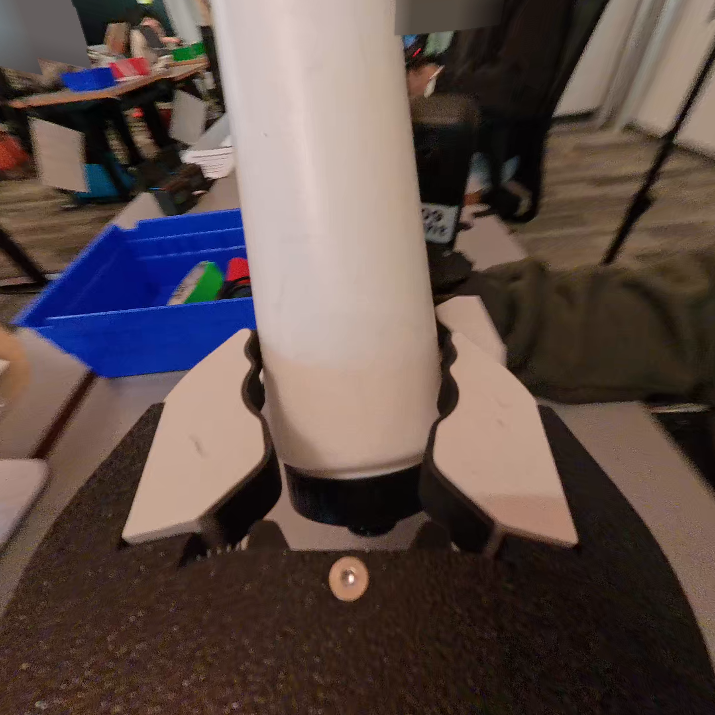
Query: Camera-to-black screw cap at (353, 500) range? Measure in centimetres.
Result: Roughly 10.5 cm.
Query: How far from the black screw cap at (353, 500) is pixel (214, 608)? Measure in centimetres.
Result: Roughly 6.4 cm.
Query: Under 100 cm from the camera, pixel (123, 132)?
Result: No.
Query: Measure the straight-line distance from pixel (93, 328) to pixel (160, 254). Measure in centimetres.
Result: Roughly 20.3 cm.
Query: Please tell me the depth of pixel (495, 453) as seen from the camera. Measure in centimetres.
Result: Roughly 7.4 cm.
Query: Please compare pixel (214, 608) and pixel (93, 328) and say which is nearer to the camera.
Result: Pixel (214, 608).
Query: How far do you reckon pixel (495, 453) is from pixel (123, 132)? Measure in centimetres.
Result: Roughly 427.8 cm.
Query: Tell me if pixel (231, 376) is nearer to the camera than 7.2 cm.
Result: No.
